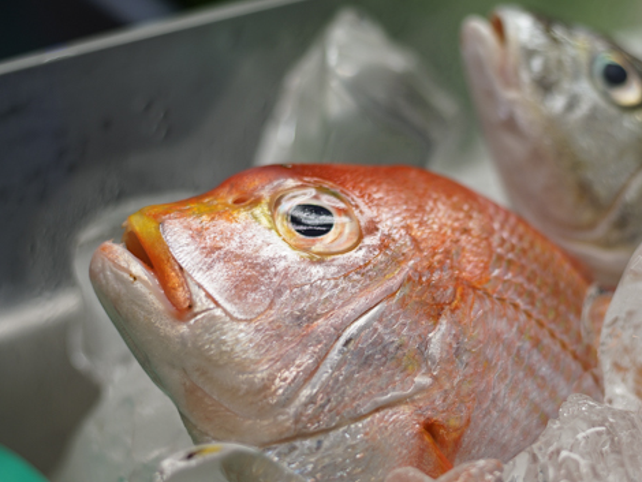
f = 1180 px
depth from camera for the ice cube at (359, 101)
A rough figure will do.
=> around 30 cm
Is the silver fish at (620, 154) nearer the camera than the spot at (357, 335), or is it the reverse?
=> the spot at (357, 335)
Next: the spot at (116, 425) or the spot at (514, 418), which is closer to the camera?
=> the spot at (514, 418)
